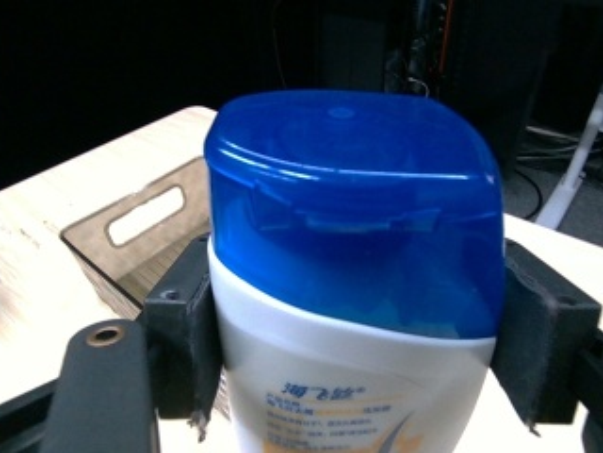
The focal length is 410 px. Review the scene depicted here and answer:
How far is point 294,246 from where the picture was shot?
2.45 inches

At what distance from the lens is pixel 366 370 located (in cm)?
6.9

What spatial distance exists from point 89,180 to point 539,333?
57.5 cm

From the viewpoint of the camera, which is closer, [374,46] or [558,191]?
[374,46]

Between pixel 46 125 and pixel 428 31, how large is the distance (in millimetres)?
1391

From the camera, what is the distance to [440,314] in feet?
0.221

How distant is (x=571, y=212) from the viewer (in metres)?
1.416

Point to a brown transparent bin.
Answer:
[138, 234]

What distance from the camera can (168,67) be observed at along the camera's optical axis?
3.960 feet

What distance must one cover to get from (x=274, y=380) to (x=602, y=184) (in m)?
1.856

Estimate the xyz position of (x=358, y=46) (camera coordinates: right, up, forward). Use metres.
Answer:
(0.187, 0.586, 1.327)

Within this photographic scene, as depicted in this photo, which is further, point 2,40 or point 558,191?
point 558,191

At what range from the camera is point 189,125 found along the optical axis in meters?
0.642

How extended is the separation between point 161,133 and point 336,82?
0.966m

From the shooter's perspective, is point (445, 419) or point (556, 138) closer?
point (445, 419)

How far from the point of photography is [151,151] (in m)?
0.585

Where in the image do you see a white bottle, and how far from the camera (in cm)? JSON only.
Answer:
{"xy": [355, 284], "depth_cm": 6.3}

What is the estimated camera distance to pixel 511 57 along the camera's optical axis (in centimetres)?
128.3

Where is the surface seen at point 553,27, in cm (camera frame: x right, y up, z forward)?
(68.1, 53.8, 108.6)
